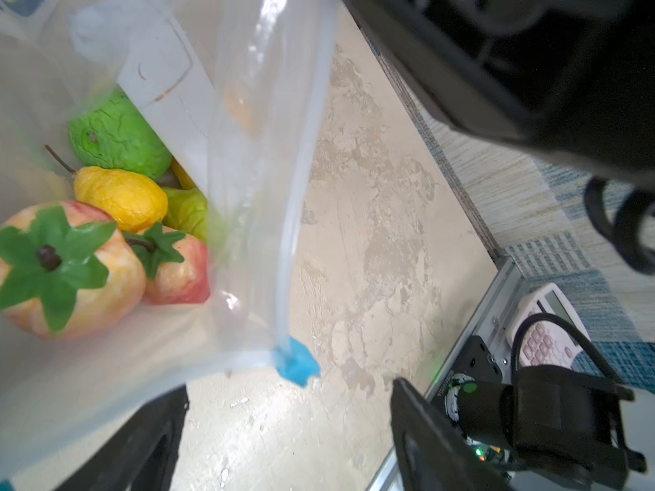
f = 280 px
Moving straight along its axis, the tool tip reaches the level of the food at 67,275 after 4 cm.
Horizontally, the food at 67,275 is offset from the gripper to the left.
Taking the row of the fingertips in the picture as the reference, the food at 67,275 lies above it.
